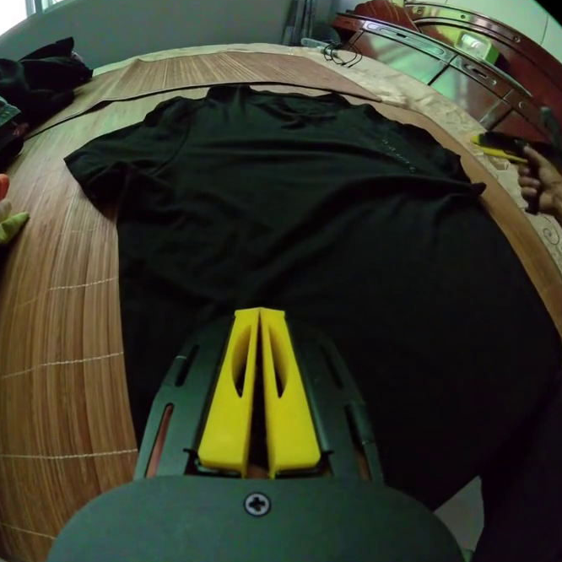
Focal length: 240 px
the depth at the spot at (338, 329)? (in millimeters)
roughly 177 millimeters
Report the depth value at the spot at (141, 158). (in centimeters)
roughly 25.2 centimeters
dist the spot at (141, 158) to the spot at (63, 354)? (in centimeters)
roughly 24.7 centimeters
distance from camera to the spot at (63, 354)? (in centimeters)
roughly 13.1 centimeters
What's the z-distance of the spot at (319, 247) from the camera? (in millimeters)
roughly 215 millimeters
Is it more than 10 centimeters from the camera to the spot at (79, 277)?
yes
